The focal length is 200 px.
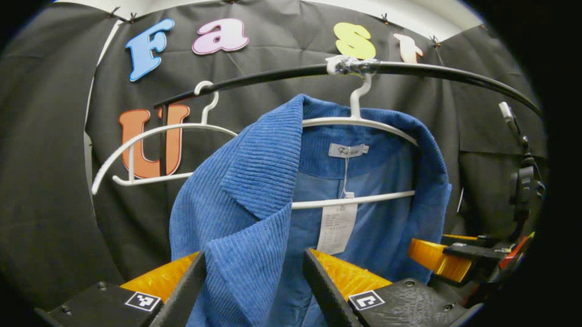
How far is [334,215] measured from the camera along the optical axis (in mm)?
193

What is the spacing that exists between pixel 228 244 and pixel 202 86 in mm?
278

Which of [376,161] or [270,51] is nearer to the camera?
[376,161]

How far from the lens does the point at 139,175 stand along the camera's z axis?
507mm

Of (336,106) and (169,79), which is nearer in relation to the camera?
(336,106)

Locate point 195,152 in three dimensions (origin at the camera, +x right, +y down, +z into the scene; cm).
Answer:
(-29.0, -4.0, 54.5)

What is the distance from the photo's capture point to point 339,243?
0.207 meters

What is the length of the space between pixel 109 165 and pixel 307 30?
77.4cm

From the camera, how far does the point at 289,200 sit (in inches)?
5.27

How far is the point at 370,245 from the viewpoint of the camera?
230 mm

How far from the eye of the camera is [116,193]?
0.488 meters

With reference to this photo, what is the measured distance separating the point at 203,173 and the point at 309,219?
115 millimetres

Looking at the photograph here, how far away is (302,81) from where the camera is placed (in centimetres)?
57.5

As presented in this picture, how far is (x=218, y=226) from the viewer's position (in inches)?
5.44

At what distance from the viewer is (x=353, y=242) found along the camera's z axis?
0.716 feet

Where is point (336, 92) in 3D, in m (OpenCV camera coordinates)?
(0.158, -0.262, 0.594)

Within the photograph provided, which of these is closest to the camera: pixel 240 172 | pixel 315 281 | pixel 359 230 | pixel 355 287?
pixel 355 287

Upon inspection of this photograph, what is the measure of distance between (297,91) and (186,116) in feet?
1.183

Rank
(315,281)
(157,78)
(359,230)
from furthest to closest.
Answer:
(157,78) → (359,230) → (315,281)

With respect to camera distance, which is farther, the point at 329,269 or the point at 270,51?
the point at 270,51

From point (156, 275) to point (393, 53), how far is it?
985 mm

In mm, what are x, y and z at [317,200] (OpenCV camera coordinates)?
(27, 42, 191)

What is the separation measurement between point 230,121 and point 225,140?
0.223ft
